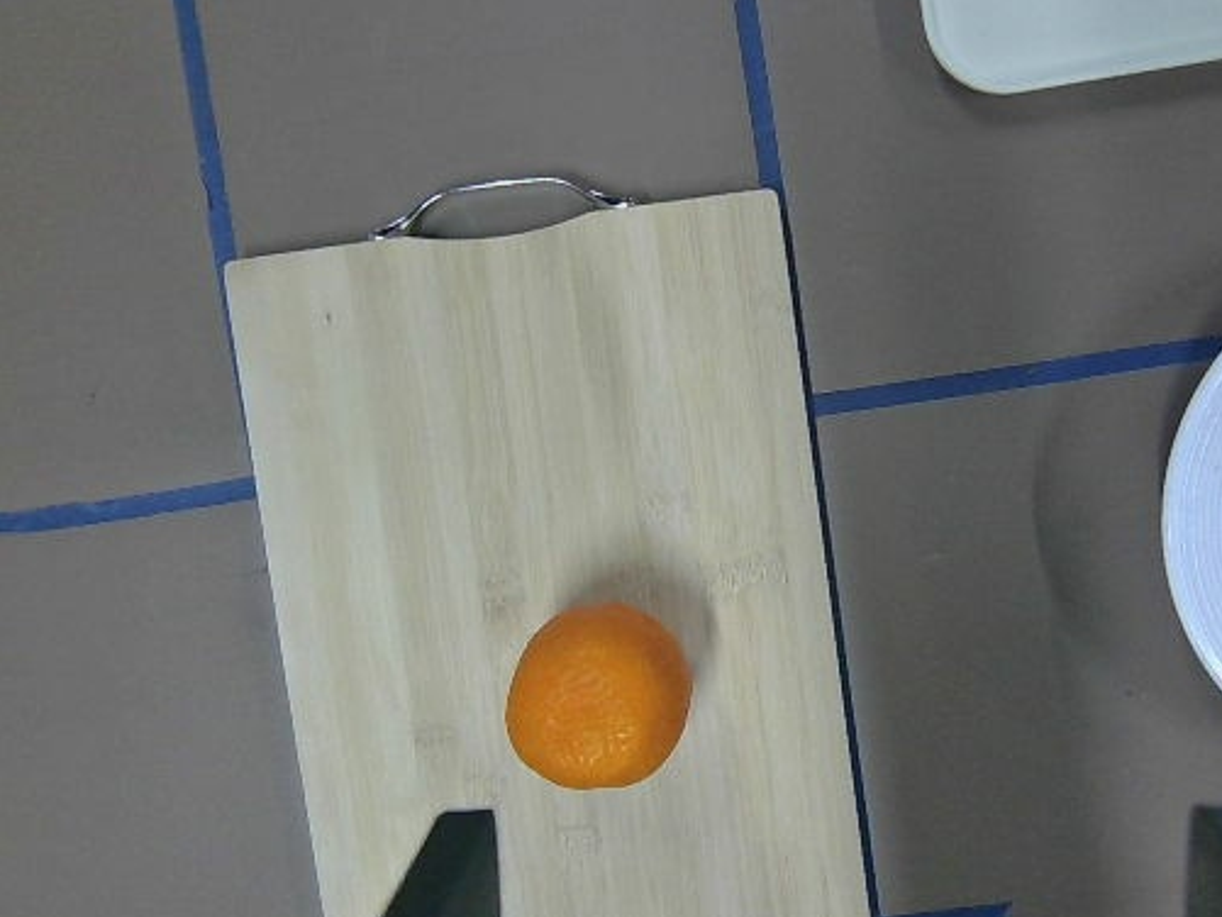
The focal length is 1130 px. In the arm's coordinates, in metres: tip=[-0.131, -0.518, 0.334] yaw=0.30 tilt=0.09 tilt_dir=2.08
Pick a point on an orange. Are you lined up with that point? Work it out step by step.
Orange: pixel (598, 693)
Where the gripper would land: (796, 546)
Offset right in the picture ≈ -0.076 m
Offset up in the picture ≈ -0.045 m
Picture right, in the arm's axes = (cos(yaw), sin(yaw)) = (cos(0.30), sin(0.30)) = (0.955, 0.296)
Picture up, in the arm's axes = (-sin(yaw), cos(yaw)) = (-0.296, 0.955)
Move = offset right * picture right + offset up * picture up = -0.076 * (0.955, 0.296) + (-0.045) * (-0.296, 0.955) = (-0.059, -0.065) m
Target = tip + move = (-0.131, -0.518) + (-0.059, -0.065) = (-0.190, -0.583) m
Length of the move = sqrt((-0.059)^2 + (-0.065)^2) = 0.088 m
Lined up (within 0.02 m)? 0.088 >= 0.02, so no
